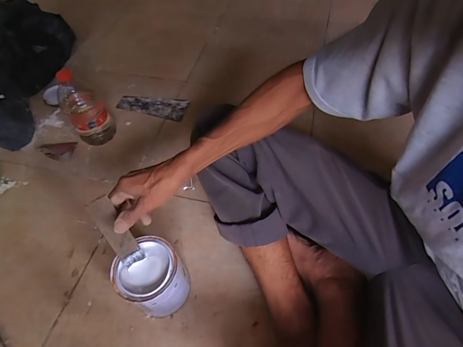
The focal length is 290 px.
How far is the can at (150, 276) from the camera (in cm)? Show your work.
Endpoints: (116, 255), (168, 315)
True size: about 13.8 cm
Size in the image = sqrt((168 - 116)^2 + (315 - 255)^2) = 79 px
Depth = focal length * true size / size in the image = 290 * 13.8 / 79 = 50.7 cm
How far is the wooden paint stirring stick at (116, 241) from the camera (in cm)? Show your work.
Endpoints: (95, 199), (135, 262)
True size: about 11.6 cm
Size in the image = sqrt((135 - 95)^2 + (262 - 199)^2) = 75 px
Depth = focal length * true size / size in the image = 290 * 11.6 / 75 = 44.9 cm
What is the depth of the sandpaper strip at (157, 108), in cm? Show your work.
Endpoints: (116, 105), (186, 111)
True size: about 20.5 cm
Size in the image = sqrt((186 - 116)^2 + (111 - 105)^2) = 70 px
Depth = focal length * true size / size in the image = 290 * 20.5 / 70 = 84.9 cm
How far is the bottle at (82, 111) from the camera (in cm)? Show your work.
Endpoints: (59, 70), (106, 142)
True size: about 21.5 cm
Size in the image = sqrt((106 - 59)^2 + (142 - 70)^2) = 86 px
Depth = focal length * true size / size in the image = 290 * 21.5 / 86 = 72.5 cm
